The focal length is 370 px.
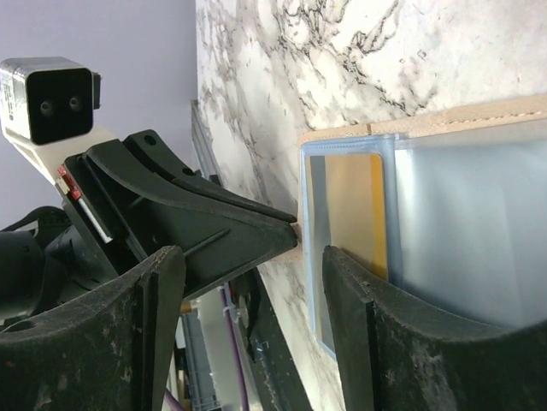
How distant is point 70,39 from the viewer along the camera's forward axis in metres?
0.491

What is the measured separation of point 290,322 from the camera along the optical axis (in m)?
0.247

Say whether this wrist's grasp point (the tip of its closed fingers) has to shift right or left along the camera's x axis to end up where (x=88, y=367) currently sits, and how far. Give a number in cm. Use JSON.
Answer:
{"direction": "left", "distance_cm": 2.7}

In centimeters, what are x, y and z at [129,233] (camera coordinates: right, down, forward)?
(-8.0, 1.5, 20.3)

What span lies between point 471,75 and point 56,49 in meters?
0.558

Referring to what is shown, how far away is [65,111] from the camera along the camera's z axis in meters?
0.211

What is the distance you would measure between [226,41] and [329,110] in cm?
21.1

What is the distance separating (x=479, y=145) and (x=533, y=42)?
0.024m

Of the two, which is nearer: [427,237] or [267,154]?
[427,237]

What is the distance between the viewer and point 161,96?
57.5 cm

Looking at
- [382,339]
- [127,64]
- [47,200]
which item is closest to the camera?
[382,339]

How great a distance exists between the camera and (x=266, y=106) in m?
0.241

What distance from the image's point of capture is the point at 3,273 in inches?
8.49

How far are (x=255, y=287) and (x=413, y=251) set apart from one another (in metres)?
0.224

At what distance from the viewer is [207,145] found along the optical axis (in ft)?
1.663

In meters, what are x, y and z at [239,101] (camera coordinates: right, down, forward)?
(-0.028, -0.086, 0.306)

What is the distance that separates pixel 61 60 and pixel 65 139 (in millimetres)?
46

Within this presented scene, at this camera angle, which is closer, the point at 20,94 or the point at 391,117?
the point at 391,117

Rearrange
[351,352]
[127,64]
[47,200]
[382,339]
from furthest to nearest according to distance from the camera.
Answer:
[47,200] → [127,64] → [351,352] → [382,339]

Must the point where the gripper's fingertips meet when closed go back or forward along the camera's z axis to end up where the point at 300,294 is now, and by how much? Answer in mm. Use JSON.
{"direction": "forward", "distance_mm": 73}

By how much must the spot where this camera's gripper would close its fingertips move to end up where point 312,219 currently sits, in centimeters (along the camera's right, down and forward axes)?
(2.6, -1.3, 2.1)

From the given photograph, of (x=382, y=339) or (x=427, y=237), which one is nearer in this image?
(x=382, y=339)

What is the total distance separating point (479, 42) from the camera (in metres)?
0.086

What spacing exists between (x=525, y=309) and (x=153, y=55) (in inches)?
22.08

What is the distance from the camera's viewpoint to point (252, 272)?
331 millimetres

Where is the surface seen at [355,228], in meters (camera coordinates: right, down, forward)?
(0.031, 0.008, 0.139)

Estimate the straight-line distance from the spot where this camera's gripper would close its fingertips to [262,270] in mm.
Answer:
154
